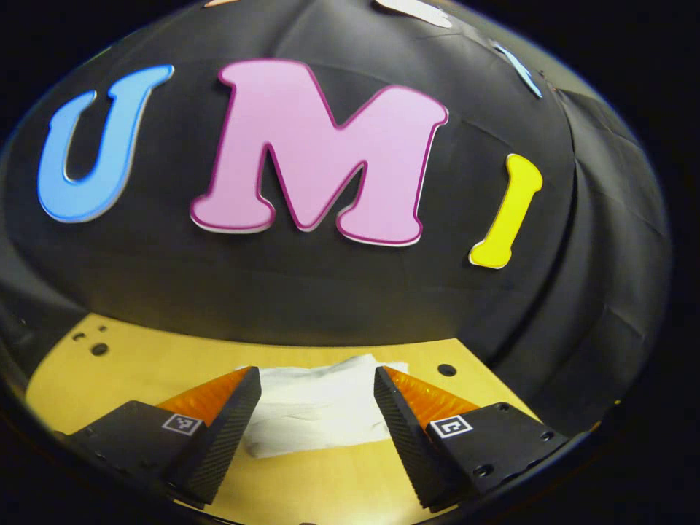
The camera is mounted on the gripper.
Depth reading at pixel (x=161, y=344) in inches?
14.2 inches

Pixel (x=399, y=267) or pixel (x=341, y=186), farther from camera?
pixel (x=399, y=267)

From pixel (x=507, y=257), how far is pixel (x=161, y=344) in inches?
32.3 inches

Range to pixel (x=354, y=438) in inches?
11.3 inches

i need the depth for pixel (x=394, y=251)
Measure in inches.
14.6 inches

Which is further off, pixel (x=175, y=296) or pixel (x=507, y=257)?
pixel (x=507, y=257)

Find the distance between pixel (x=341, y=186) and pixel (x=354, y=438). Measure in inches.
17.7 inches

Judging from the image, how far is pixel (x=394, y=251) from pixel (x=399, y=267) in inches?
1.5 inches

